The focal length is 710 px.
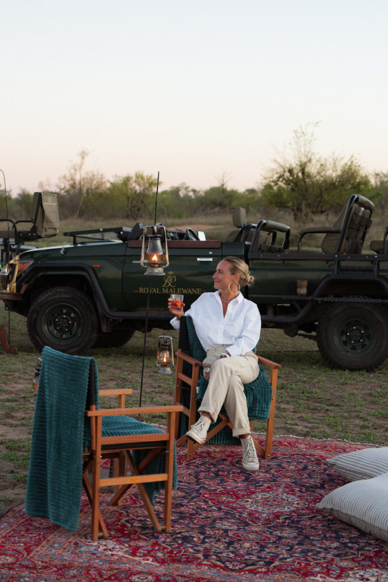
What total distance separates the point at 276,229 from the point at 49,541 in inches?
246

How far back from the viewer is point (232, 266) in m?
5.41

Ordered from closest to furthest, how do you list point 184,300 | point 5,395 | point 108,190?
point 5,395, point 184,300, point 108,190

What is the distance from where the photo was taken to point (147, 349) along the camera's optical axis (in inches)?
412

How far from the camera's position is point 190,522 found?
3.81m

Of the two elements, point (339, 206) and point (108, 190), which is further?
point (108, 190)

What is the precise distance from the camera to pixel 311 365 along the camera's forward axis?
9219 mm

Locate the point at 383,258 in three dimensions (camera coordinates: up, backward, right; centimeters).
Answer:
(38, -844, 223)

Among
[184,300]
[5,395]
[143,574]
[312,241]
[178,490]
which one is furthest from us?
[312,241]

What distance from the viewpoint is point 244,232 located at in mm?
8969

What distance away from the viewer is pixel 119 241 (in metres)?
9.72

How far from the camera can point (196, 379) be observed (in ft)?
16.9

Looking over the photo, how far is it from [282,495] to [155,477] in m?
0.98

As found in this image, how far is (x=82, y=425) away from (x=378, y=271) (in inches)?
227

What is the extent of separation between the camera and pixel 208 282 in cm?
890

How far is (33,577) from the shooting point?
118 inches

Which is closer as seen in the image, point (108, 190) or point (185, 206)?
point (108, 190)

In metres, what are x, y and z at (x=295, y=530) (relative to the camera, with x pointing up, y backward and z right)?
(-1.24, -3.71, 0.53)

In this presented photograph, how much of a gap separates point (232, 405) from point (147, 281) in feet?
14.1

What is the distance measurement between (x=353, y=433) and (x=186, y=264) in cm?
371

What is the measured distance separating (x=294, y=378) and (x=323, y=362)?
1409 millimetres

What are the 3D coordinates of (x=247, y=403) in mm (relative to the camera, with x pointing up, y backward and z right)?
(-791, -5016, 379)
